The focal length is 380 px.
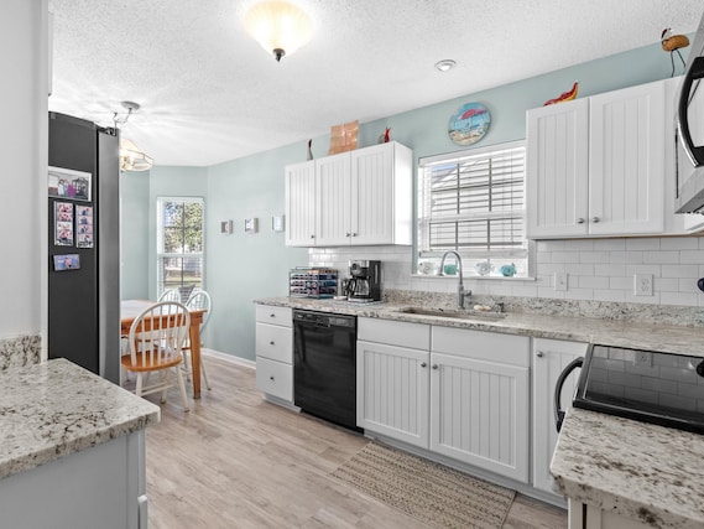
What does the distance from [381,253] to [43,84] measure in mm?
2547

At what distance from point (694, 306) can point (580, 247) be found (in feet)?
2.05

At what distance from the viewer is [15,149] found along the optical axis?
1.21 metres

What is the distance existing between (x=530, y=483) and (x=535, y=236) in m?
1.38

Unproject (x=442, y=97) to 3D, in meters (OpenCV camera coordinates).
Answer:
(0.69, -1.29, 2.97)

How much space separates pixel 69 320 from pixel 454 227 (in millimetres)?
2589

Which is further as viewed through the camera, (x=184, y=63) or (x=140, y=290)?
(x=140, y=290)

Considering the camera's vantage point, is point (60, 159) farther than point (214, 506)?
No

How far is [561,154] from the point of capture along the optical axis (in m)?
2.24

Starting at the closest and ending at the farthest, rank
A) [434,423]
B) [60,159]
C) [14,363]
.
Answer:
[14,363] → [60,159] → [434,423]

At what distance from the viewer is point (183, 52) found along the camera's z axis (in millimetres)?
2289

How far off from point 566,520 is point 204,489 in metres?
1.90

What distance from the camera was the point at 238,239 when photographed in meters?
4.75

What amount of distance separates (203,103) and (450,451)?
314cm

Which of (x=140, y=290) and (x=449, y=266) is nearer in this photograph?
(x=449, y=266)

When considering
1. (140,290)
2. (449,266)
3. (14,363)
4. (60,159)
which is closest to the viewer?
(14,363)

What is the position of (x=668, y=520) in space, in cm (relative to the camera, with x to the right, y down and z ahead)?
(43, 35, 54)

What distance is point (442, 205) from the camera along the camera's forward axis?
314 cm

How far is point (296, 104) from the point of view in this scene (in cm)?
311

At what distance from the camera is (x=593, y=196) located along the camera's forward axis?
2158mm

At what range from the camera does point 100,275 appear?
172cm

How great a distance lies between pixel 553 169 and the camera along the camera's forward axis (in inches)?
89.4

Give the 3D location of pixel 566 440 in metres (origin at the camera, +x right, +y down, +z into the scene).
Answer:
(0.41, 0.34, 0.76)
